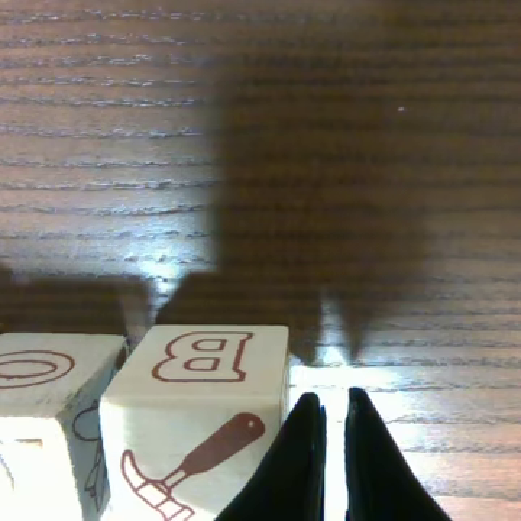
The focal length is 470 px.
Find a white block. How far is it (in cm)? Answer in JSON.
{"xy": [193, 400], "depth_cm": 7.9}
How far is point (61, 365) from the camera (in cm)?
9.2
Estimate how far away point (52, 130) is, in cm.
9.3
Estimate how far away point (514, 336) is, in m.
0.108
